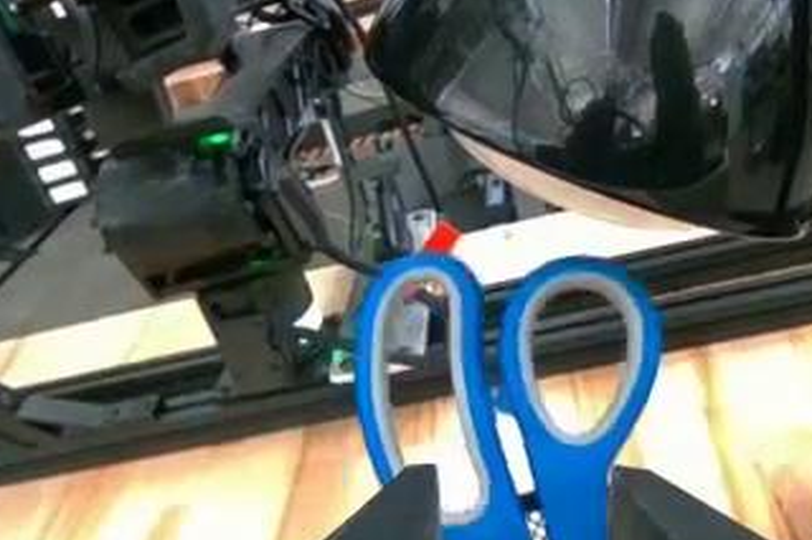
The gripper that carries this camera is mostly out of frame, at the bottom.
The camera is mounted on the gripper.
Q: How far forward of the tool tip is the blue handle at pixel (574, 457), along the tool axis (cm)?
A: 8 cm
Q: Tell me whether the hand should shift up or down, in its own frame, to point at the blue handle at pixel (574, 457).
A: down
